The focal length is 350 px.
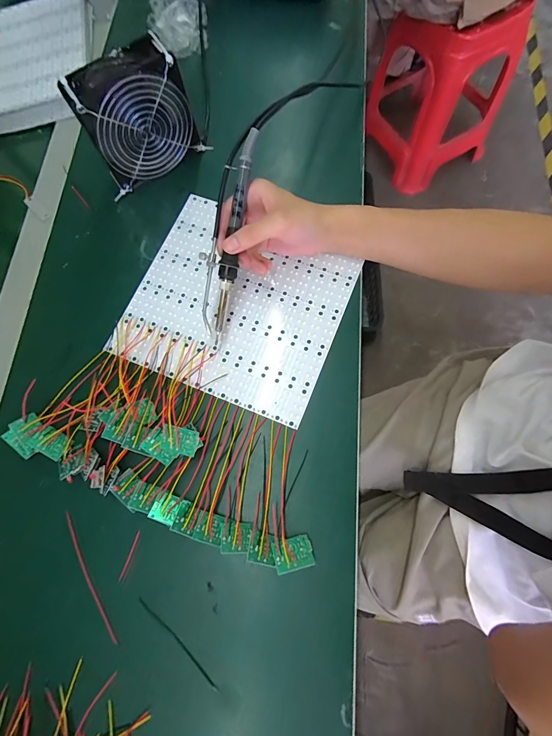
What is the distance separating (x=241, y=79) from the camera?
0.50 m

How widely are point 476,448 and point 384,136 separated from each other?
46.77 inches

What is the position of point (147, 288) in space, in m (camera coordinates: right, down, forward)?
(-0.154, -0.095, 0.414)

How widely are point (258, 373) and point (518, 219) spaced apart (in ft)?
1.04

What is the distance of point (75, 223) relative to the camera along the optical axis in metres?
0.45

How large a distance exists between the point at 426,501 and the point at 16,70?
83.7cm

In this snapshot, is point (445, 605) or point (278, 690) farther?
point (445, 605)

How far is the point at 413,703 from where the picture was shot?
0.91 meters

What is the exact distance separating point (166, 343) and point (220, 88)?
38.6 cm

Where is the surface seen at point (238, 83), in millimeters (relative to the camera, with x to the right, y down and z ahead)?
(-54, -407, 495)

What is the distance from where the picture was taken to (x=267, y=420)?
363 mm

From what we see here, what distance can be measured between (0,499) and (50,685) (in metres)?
0.17

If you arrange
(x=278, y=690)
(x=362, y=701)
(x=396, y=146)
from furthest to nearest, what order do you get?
(x=396, y=146) > (x=362, y=701) > (x=278, y=690)

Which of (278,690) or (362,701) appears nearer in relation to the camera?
(278,690)

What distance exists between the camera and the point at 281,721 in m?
0.30

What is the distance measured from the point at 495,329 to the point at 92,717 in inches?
52.99

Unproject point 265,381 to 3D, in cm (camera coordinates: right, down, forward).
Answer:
(-1.1, 1.5, 37.6)

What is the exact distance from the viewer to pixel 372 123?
1.18 meters

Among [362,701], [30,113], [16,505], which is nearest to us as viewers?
[16,505]

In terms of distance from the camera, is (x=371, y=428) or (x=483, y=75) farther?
(x=483, y=75)

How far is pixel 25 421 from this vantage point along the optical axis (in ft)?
1.17

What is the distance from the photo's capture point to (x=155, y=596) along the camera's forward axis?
32.9 centimetres

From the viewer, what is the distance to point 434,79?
1015 millimetres
